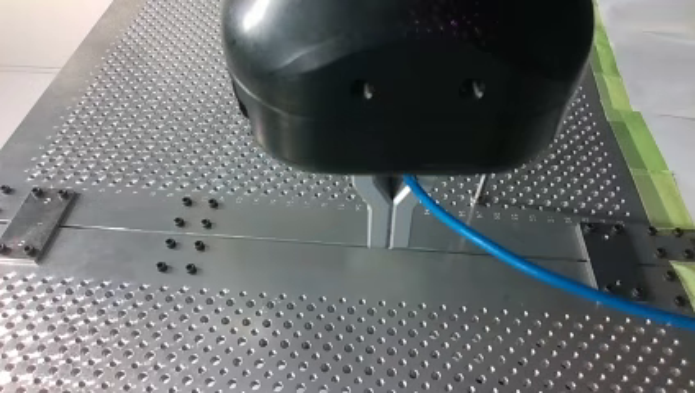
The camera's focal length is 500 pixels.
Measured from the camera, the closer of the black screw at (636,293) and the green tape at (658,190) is the black screw.
